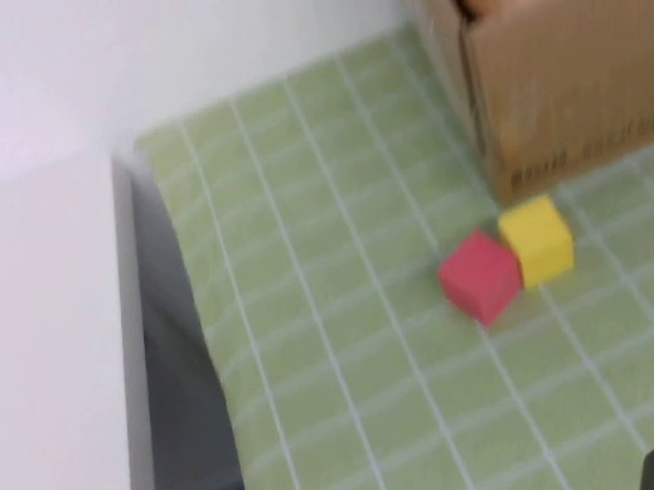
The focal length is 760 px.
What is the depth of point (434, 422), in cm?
46.6
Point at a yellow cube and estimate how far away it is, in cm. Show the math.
Location: (533, 227)
Opposite edges: (522, 205), (555, 275)
Apparent size = √((555 − 522)² + (275 − 205)²) = 77 px
Physical size ≈ 5.0 cm
Depth = focal length × physical size / apparent size = 760 × 5.0 / 77 = 49.4 cm
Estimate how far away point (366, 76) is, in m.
0.639
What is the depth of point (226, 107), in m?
0.663
